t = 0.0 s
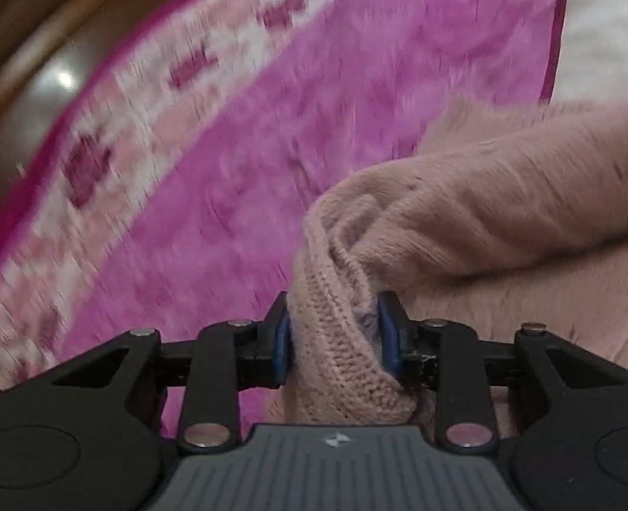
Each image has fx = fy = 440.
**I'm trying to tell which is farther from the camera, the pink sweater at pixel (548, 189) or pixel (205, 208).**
Comparing the pink sweater at pixel (548, 189) with pixel (205, 208), the object at greater depth is pixel (205, 208).

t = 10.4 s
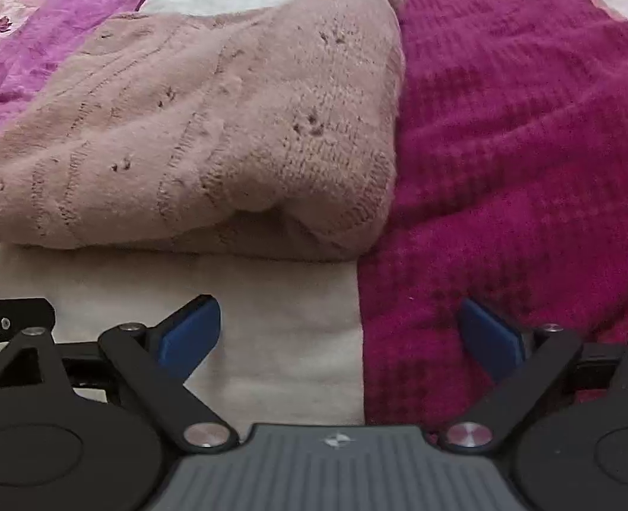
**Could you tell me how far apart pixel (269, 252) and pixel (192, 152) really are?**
From pixel (269, 252) to pixel (192, 152) it is 0.048 m.

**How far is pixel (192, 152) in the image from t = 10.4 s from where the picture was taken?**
The camera is separated from pixel (192, 152) in the image from t = 10.4 s by 0.154 m.

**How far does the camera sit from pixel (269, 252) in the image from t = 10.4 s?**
By my estimate, pixel (269, 252) in the image from t = 10.4 s is 0.172 m from the camera.

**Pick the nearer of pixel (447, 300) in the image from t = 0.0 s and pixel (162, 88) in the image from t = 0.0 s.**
Of pixel (447, 300) in the image from t = 0.0 s and pixel (162, 88) in the image from t = 0.0 s, nearest the camera position is pixel (447, 300) in the image from t = 0.0 s.

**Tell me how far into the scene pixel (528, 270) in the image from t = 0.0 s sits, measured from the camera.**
Measured from the camera, pixel (528, 270) in the image from t = 0.0 s is 0.157 m away.

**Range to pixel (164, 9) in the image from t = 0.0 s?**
The estimated depth of pixel (164, 9) in the image from t = 0.0 s from the camera is 0.681 m.

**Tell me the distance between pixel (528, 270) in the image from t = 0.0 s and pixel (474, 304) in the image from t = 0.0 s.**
Straight-line distance, pixel (528, 270) in the image from t = 0.0 s to pixel (474, 304) in the image from t = 0.0 s: 0.026 m.

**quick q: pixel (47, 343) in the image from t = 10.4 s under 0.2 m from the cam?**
Yes

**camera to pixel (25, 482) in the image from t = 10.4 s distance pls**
The estimated depth of pixel (25, 482) in the image from t = 10.4 s from the camera is 0.044 m.

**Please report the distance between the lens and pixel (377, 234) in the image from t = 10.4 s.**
From the lens, pixel (377, 234) in the image from t = 10.4 s is about 0.163 m away.

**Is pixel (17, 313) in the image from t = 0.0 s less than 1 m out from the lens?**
Yes

